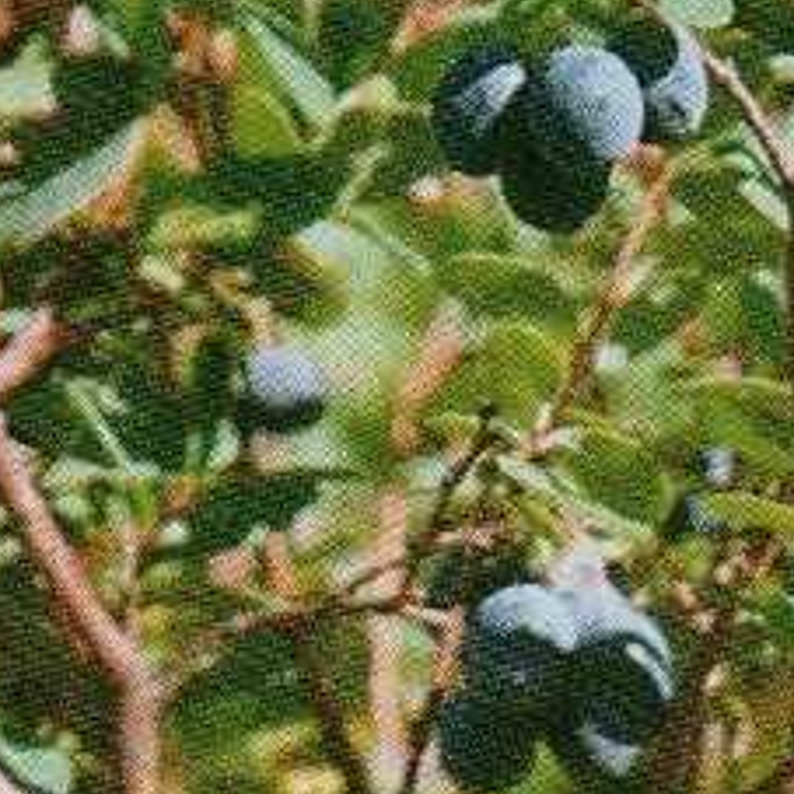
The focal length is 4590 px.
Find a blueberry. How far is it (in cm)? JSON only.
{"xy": [617, 666], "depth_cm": 34.1}
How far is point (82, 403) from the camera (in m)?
0.371
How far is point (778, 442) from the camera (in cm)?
33.8
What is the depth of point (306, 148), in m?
0.378
